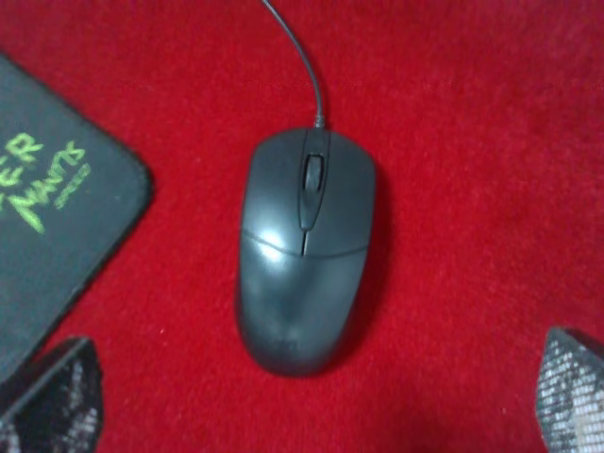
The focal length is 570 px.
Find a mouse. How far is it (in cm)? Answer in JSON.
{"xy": [307, 217], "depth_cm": 24.3}
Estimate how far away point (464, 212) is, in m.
0.278
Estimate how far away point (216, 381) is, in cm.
27.1
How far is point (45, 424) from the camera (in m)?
0.095
